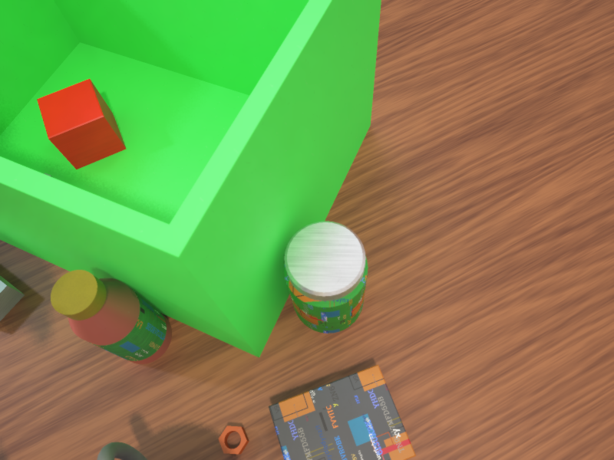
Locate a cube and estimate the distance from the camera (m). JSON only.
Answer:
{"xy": [80, 124], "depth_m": 0.447}

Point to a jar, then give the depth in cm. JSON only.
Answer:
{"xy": [326, 275], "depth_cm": 31.9}

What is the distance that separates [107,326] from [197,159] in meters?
0.22

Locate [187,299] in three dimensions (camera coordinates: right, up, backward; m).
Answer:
(-0.073, -0.042, -0.290)

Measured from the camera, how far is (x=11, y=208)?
27.7 cm

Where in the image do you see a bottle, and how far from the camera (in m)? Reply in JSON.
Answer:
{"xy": [111, 317], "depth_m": 0.319}

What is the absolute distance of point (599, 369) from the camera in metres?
0.38

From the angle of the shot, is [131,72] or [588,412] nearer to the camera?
[588,412]

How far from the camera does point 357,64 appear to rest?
14.24 inches

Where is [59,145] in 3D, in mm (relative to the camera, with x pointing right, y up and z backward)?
(-237, 81, -455)

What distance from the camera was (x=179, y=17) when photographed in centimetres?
45.7

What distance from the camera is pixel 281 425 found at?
0.35 metres

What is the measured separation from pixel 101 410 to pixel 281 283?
0.18 metres

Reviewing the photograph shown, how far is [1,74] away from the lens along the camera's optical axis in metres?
0.49

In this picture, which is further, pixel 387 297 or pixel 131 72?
pixel 131 72

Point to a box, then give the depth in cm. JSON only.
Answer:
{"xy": [342, 422], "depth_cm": 34.6}

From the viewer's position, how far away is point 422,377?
0.38 meters

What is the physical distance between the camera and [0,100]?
0.50 m

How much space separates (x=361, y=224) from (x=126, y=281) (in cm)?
21.4

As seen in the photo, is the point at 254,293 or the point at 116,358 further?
the point at 116,358

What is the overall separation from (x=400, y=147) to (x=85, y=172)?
323 millimetres
